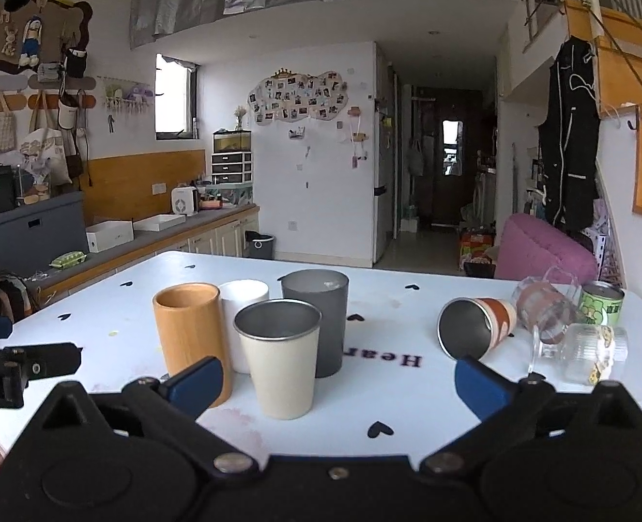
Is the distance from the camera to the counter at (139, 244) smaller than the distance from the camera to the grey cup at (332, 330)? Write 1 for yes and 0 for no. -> 0
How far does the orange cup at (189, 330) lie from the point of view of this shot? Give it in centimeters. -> 29.6 centimeters.
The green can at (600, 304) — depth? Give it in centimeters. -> 36.1 centimeters.
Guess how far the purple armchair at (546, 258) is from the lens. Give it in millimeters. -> 835 millimeters.
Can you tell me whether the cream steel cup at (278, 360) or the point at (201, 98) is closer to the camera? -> The cream steel cup at (278, 360).
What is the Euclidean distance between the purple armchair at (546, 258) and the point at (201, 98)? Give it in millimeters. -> 3097 millimeters.
